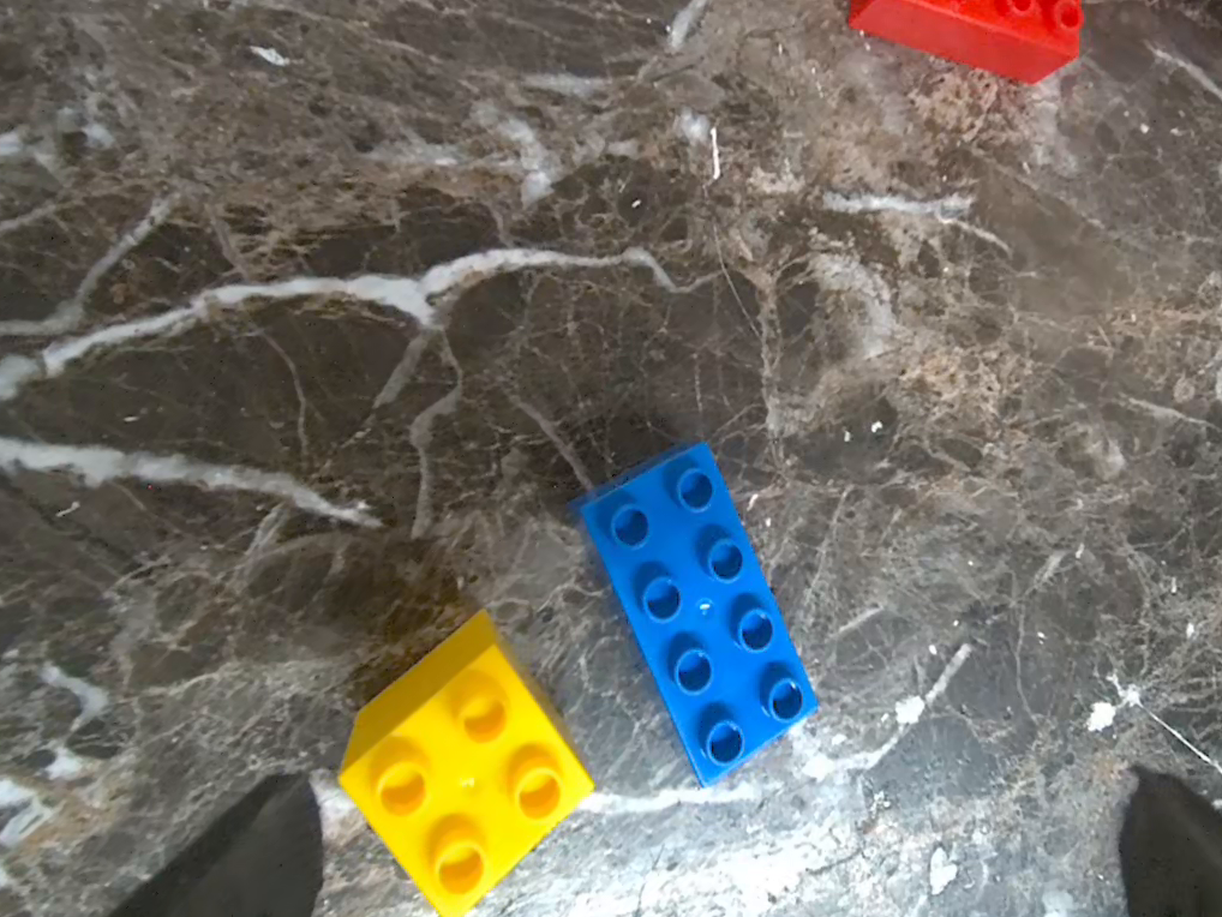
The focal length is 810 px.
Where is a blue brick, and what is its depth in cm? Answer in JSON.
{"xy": [660, 522], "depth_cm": 17.6}
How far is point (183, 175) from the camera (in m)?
0.169
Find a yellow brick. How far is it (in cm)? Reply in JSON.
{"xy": [460, 777], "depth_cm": 14.0}
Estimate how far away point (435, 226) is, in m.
0.185
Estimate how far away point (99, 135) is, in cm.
16.5
